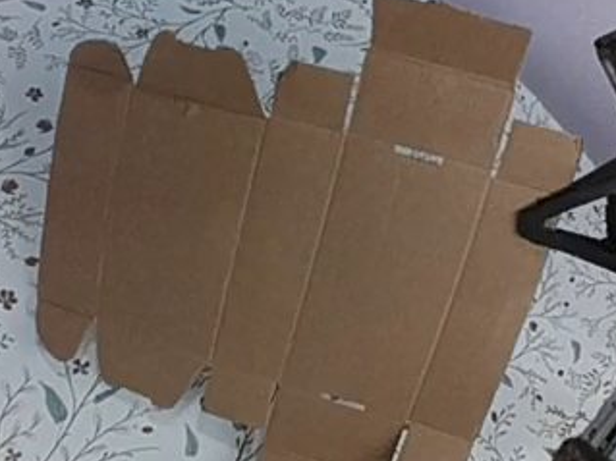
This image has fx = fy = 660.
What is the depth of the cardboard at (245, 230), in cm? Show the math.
True size ≈ 31.0 cm
Edge pixels: (53, 172), (526, 315)
Apparent size = √((526 − 53)² + (315 − 172)²) = 494 px
Distance from the camera = focal length × true size / apparent size = 660 × 31.0 / 494 = 41.4 cm
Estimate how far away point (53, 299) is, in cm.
43.6
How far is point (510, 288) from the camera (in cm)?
37.1
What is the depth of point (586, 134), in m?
0.868
